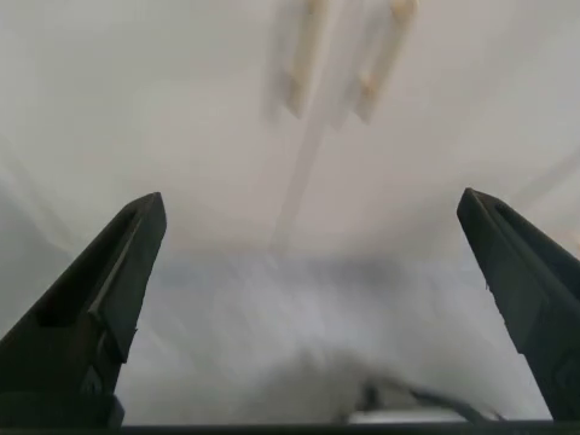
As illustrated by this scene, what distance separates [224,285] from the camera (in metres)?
0.878

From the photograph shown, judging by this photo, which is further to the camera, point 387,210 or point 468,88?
point 387,210

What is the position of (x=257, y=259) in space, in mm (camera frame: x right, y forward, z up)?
(-75, 923, -97)

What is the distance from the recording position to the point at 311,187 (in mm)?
597

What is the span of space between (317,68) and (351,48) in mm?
38

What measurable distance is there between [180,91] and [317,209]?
312 mm

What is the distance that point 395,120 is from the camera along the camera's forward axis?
48.0 centimetres

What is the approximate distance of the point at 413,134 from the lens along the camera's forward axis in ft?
1.670

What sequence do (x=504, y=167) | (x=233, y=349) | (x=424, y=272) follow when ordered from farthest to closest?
(x=424, y=272) > (x=233, y=349) > (x=504, y=167)

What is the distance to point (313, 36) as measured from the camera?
0.370m

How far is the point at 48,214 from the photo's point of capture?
61.5 centimetres

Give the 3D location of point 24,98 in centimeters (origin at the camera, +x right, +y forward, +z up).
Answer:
(-28.0, 41.2, 12.6)

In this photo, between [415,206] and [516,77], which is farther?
[415,206]

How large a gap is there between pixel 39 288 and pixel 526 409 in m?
1.040

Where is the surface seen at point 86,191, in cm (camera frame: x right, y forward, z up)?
(-29.5, 56.6, 3.8)

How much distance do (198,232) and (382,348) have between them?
49.0 centimetres

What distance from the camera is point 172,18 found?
0.345 m

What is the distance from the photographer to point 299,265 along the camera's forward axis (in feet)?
3.095

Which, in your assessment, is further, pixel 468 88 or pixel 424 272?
pixel 424 272

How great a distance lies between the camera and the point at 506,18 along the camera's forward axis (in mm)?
372

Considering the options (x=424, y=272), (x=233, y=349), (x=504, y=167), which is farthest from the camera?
(x=424, y=272)

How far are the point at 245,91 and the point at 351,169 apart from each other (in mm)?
206

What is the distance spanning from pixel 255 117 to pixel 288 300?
1.742ft
